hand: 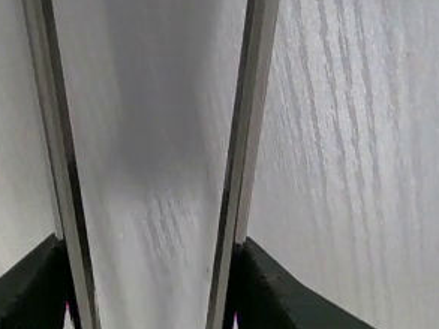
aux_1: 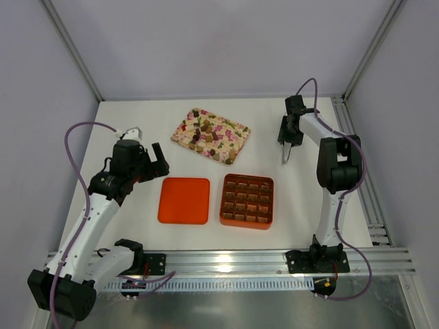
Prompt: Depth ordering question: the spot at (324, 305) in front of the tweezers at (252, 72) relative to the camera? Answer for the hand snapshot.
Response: Yep

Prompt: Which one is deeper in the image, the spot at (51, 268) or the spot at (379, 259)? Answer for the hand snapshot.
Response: The spot at (379, 259)

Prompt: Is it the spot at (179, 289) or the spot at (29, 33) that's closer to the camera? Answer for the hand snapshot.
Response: The spot at (29, 33)

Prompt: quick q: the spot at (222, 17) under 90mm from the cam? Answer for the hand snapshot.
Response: Nope

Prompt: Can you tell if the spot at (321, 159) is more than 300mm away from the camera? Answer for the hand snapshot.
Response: Nope

